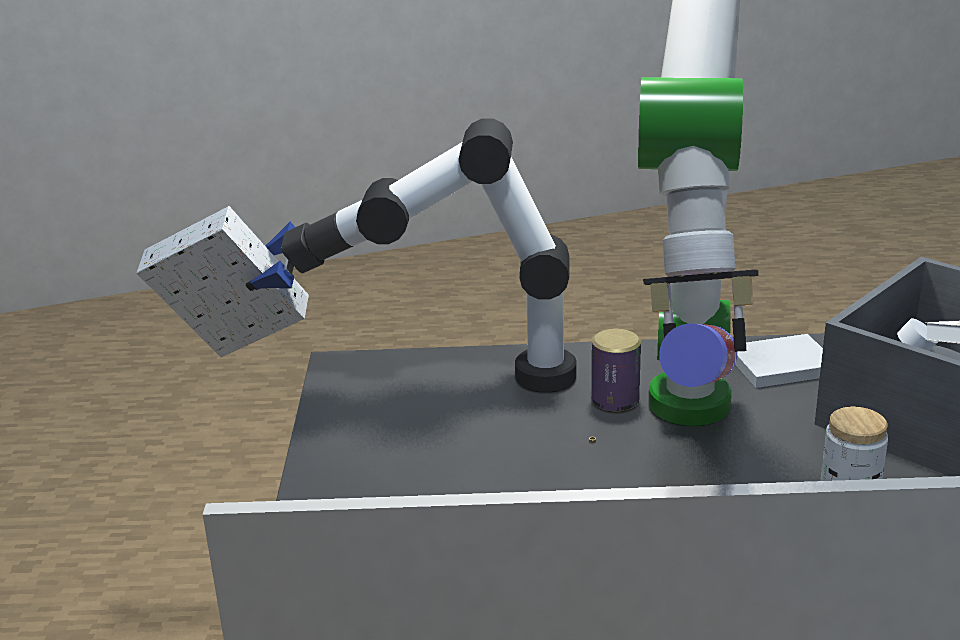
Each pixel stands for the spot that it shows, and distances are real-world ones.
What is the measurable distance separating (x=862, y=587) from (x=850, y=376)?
1.457 feet

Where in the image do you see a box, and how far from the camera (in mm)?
(218, 280), 1836 mm

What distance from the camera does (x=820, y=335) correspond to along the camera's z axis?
2009mm

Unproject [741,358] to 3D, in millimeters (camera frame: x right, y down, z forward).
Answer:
(420, 62, 1903)

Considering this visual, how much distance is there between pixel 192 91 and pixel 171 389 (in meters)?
1.006

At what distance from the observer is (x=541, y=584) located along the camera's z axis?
4.274 feet

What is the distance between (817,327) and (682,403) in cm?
197.2

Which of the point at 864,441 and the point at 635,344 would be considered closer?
the point at 864,441

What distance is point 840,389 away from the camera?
1.705 m

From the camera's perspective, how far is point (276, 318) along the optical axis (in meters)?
1.887

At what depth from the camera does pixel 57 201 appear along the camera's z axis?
12.395 feet

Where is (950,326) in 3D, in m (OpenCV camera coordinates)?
(0.668, 0.009, 1.681)

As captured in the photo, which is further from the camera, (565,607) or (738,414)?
(738,414)

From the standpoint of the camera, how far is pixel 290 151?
3961mm

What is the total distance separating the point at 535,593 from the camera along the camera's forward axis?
130.8 cm

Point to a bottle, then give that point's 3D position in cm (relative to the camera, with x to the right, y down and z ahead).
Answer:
(697, 354), at (20.5, 3.3, 111.7)

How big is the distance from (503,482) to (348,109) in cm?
253.9

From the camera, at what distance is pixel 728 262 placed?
1205 mm

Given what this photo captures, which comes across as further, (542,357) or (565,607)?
(542,357)
